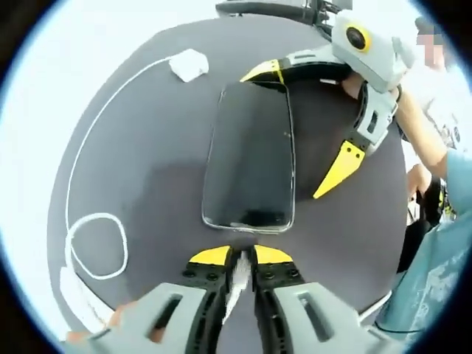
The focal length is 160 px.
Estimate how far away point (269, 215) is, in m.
0.12
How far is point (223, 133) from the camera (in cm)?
14.4
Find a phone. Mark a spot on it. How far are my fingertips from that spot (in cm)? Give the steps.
Where the fingertips would meet: pixel (235, 237), depth ≈ 12.4 cm
Phone: pixel (249, 176), depth ≈ 12.7 cm
Ahead = object depth − fingertip depth = 12.7 − 12.4 = 0.3 cm
Right of the fingertips ≈ 1.1 cm
Down from the fingertips ≈ -5.1 cm
Total distance = √(ahead² + right² + down²) = √(0.3² + 1.1² + (-5.1)²) = 5.2 cm
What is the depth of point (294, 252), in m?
0.11
